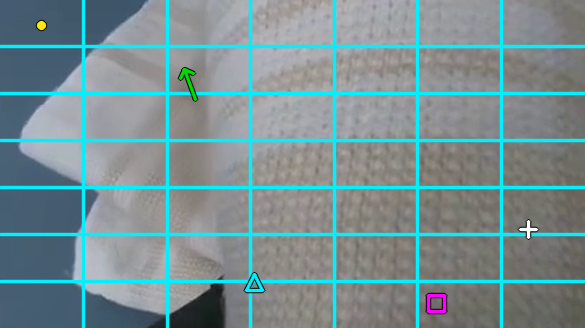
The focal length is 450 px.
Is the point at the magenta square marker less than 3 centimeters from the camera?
no

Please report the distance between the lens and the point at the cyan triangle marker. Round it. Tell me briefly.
Around 6 centimeters.

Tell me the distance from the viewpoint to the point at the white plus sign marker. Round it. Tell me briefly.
Close to 5 centimeters.

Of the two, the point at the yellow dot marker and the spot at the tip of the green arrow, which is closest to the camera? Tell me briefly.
Closer: the spot at the tip of the green arrow

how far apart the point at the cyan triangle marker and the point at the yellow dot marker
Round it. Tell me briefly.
Best guess: 27 centimeters.

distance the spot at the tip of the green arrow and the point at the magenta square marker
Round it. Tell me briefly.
Roughly 13 centimeters.

